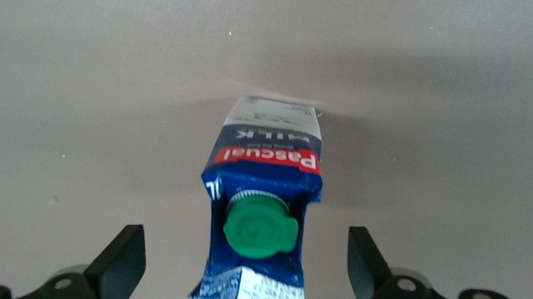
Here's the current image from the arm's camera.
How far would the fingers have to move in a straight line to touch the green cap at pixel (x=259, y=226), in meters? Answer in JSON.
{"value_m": 0.011}

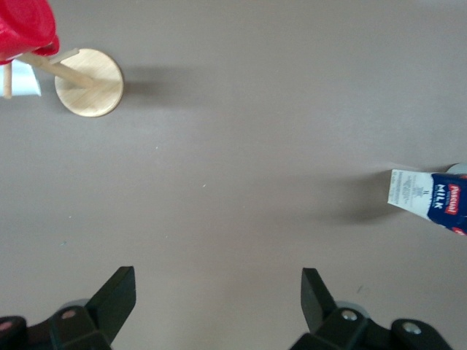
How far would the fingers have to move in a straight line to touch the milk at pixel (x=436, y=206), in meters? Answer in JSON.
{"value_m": 0.441}

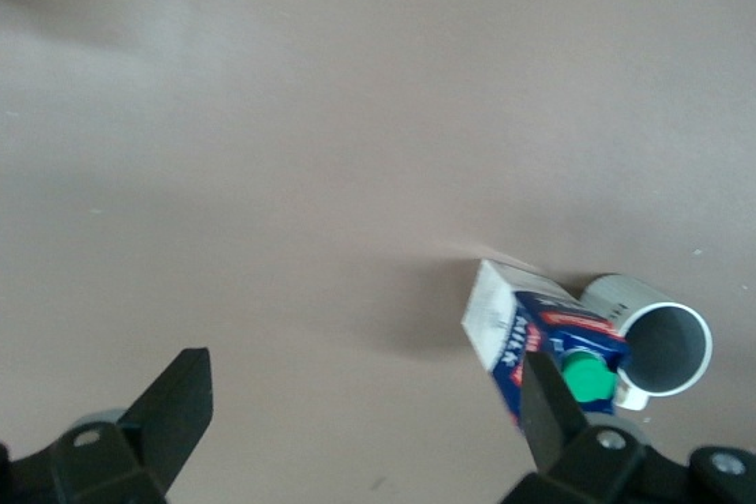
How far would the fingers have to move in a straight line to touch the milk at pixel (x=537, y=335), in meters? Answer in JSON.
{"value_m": 0.233}

